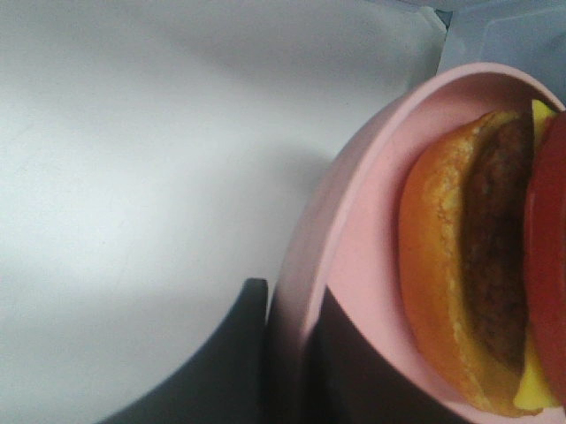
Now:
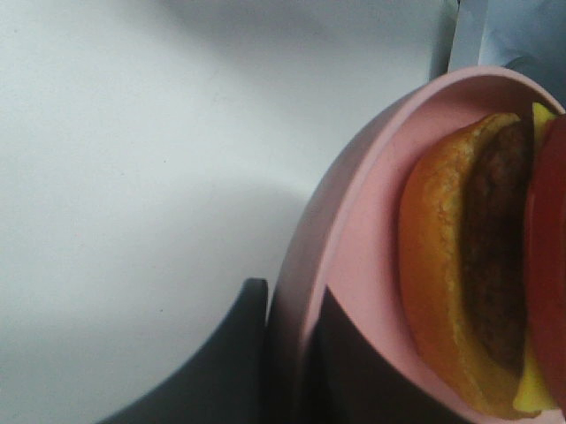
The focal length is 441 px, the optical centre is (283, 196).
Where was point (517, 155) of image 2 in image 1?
moved
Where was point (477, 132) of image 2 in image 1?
moved
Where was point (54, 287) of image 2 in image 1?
out of view
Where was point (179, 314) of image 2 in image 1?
out of view
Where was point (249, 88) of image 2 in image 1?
[106, 156]
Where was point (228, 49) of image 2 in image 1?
[69, 96]
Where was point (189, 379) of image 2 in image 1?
on the gripper
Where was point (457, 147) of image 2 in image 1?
moved
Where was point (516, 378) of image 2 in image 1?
moved
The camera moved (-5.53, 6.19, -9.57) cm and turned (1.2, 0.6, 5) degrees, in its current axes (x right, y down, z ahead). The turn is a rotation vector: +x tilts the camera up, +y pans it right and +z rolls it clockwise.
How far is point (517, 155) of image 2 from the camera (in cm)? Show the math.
In image 1: it moved, so can't triangulate
Estimated depth ≈ 12.0 cm
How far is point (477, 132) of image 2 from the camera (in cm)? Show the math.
In image 1: it moved, so can't triangulate
Estimated depth ≈ 13.1 cm
